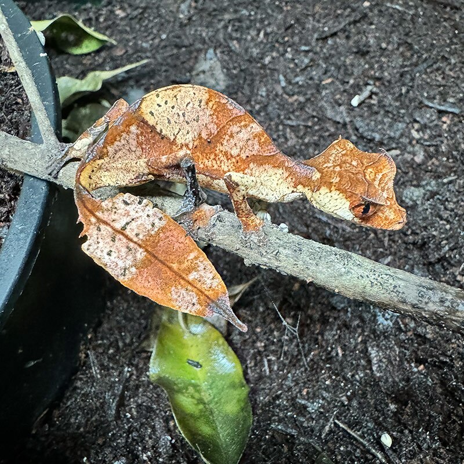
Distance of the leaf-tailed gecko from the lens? 125 millimetres
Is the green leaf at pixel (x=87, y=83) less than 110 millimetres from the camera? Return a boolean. false
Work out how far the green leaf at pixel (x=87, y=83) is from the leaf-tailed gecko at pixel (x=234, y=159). 52 millimetres
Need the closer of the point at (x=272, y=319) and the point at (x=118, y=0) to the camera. the point at (x=272, y=319)
